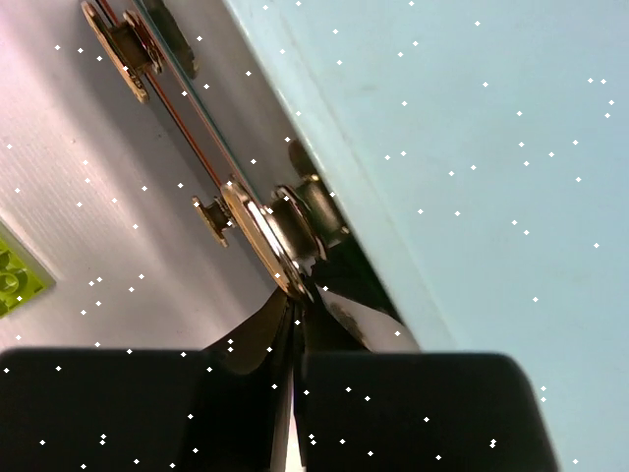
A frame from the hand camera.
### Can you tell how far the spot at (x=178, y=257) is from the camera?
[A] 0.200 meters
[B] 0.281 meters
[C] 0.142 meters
B

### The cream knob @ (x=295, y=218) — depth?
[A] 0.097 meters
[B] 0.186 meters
A

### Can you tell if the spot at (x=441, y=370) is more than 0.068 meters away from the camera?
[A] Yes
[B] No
B

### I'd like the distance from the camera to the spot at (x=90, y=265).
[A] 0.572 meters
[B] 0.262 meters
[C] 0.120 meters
B

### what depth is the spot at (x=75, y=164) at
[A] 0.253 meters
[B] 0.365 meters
A

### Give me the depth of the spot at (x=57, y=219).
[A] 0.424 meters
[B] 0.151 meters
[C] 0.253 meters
C

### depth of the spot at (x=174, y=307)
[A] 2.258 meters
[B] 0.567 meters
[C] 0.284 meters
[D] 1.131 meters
C

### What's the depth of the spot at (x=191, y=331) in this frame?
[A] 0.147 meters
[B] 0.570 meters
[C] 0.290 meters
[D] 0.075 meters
C

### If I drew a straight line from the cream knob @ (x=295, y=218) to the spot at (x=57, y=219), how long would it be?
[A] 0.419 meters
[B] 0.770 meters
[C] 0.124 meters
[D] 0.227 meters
D

